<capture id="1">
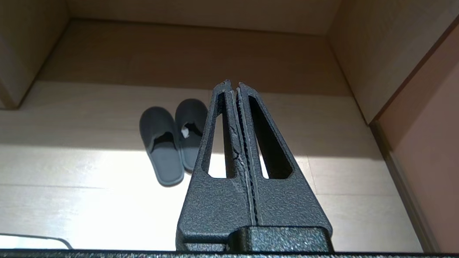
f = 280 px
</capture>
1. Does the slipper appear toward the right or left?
left
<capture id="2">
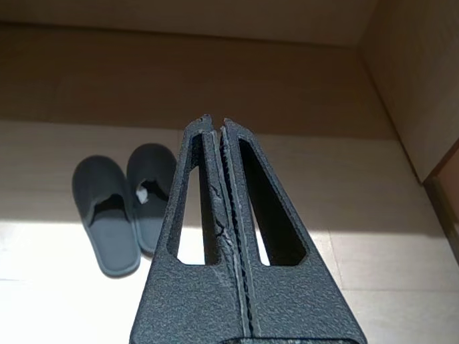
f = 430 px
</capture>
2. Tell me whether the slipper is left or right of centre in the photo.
left
